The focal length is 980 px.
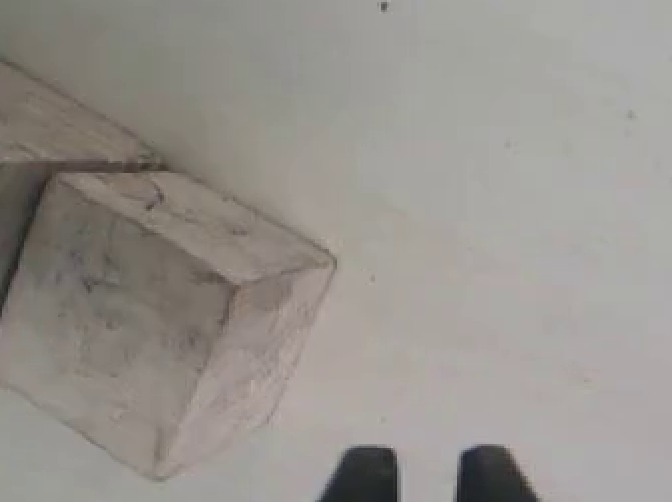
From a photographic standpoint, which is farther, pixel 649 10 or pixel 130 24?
pixel 130 24

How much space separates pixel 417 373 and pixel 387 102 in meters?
0.053

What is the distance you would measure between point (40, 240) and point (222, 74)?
53 millimetres

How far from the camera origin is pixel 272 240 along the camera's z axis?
0.624 feet

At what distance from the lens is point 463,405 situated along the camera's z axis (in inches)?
7.38

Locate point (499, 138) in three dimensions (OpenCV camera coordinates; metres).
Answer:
(0.030, -0.021, 0.180)

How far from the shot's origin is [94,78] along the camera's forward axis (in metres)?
0.218

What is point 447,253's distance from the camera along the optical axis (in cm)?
18.6

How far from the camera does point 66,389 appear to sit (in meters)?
0.174

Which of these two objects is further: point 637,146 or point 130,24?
point 130,24

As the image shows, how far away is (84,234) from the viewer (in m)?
0.170

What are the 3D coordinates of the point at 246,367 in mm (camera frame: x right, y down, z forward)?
(-16, 21, 180)

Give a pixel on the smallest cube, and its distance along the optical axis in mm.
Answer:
(156, 317), 165 mm

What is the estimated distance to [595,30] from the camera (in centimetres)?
17.1

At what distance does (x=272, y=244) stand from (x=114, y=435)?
44mm

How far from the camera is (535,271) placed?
17.9cm
